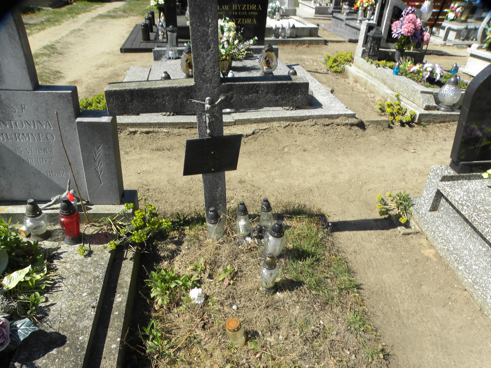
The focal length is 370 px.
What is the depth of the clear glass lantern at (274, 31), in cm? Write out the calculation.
Opposite edges: (275, 23), (274, 38)
Real size: about 30.1 cm
Size in the image = sqrt((275 - 274)^2 + (38 - 23)^2) = 15 px
Distance from the camera = focal length * real size / size in the image = 370 * 30.1 / 15 = 742.5 cm
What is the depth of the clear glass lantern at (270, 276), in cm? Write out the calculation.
Opposite edges: (269, 253), (269, 294)
Real size: about 21.3 cm
Size in the image = 294 - 253 = 41 px
Distance from the camera = focal length * real size / size in the image = 370 * 21.3 / 41 = 192.2 cm
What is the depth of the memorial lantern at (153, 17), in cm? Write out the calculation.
Opposite edges: (152, 10), (152, 25)
Real size: about 33.1 cm
Size in the image = 25 - 10 = 15 px
Distance from the camera = focal length * real size / size in the image = 370 * 33.1 / 15 = 816.5 cm
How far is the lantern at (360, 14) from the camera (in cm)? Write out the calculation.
Opposite edges: (361, 3), (359, 23)
Real size: about 38.7 cm
Size in the image = sqrt((361 - 359)^2 + (23 - 3)^2) = 20 px
Distance from the camera = focal length * real size / size in the image = 370 * 38.7 / 20 = 716.0 cm
